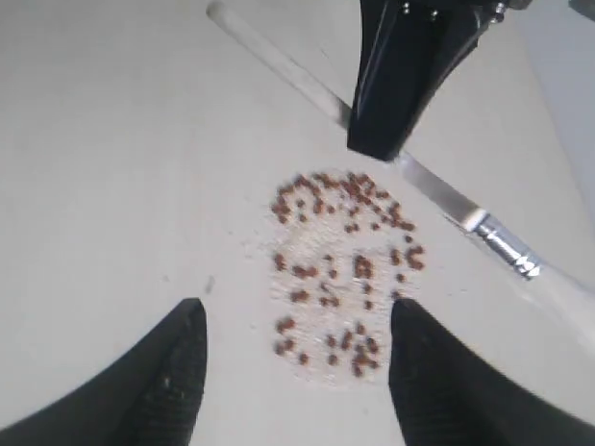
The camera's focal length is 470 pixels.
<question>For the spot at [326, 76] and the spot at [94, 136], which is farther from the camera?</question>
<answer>The spot at [326, 76].</answer>
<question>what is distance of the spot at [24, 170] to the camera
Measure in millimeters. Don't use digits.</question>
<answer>Three hundred thirty-two millimetres.</answer>
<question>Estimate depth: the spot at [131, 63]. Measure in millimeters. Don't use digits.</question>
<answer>Four hundred ten millimetres.</answer>
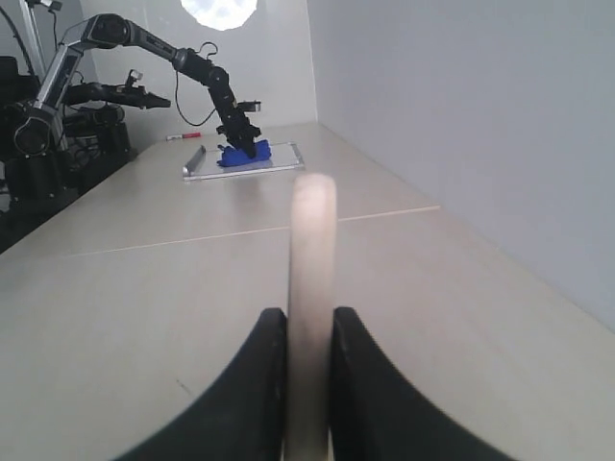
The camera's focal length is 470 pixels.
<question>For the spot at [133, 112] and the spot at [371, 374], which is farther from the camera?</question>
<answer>The spot at [133, 112].</answer>
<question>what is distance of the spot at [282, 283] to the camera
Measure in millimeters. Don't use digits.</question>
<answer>Five hundred forty-eight millimetres.</answer>
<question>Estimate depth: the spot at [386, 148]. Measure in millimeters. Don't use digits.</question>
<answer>One thousand thirty-six millimetres.</answer>
